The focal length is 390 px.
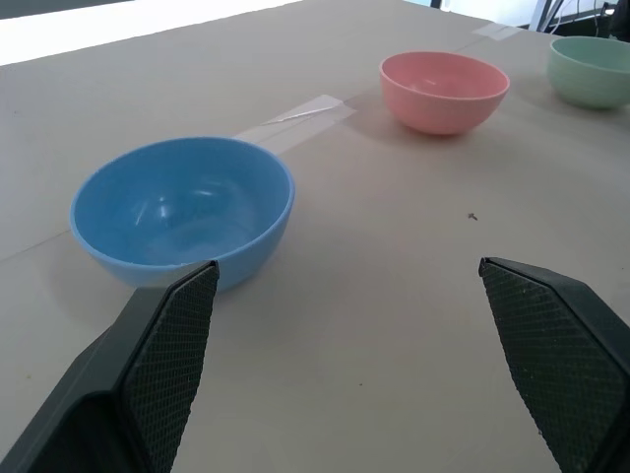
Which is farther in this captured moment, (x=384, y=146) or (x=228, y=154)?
(x=384, y=146)

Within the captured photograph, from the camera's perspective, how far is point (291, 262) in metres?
0.277

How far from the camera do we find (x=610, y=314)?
0.068 meters

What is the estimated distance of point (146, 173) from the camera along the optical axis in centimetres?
27.7

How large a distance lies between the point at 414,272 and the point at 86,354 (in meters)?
0.235

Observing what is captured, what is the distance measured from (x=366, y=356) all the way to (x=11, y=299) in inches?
9.05

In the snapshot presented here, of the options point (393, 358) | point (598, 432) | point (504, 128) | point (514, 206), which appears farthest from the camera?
point (504, 128)

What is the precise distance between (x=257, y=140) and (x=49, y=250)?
0.210 m

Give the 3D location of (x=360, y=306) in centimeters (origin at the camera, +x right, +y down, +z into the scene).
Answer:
(2.9, 4.4, 25.0)

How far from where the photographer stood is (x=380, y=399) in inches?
8.12

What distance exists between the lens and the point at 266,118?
435mm

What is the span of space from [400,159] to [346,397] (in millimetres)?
245

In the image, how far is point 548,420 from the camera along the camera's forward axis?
0.246 ft

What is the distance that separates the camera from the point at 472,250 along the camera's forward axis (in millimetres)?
289

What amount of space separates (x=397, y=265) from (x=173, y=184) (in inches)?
6.86

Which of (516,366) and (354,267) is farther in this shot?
(354,267)

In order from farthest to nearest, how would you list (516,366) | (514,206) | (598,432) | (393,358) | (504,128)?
1. (504,128)
2. (514,206)
3. (393,358)
4. (516,366)
5. (598,432)

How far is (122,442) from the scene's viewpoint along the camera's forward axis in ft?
0.198

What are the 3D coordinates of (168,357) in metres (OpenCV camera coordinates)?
(-0.027, 0.022, 0.070)

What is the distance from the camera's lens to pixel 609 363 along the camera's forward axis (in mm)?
60

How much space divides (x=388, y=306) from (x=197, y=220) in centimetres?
15.3

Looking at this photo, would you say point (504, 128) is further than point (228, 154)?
Yes

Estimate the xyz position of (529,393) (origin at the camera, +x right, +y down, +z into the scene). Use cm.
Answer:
(4.6, 3.3, 8.2)
